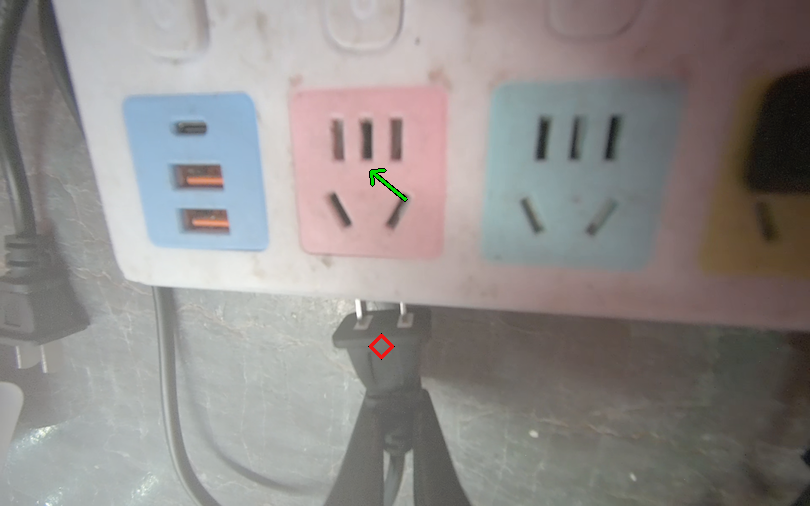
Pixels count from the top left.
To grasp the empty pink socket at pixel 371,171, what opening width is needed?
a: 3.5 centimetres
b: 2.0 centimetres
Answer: a
